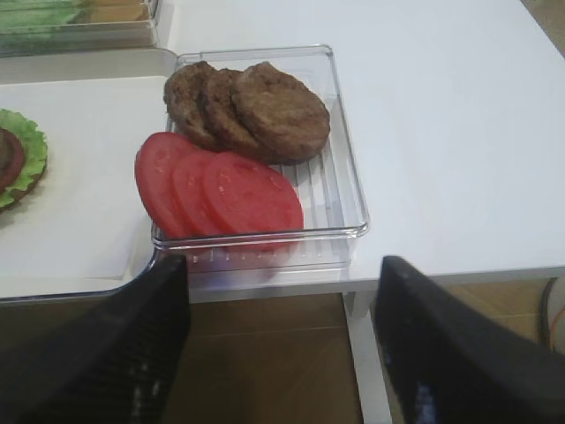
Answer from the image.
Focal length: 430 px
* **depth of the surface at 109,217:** 32.5 centimetres
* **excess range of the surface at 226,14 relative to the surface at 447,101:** 9.2 centimetres
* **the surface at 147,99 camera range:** 40.7 centimetres
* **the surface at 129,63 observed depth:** 41.8 centimetres
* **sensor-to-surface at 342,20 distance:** 48.6 centimetres
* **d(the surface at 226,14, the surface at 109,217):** 29.0 centimetres
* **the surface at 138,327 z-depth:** 8.5 centimetres
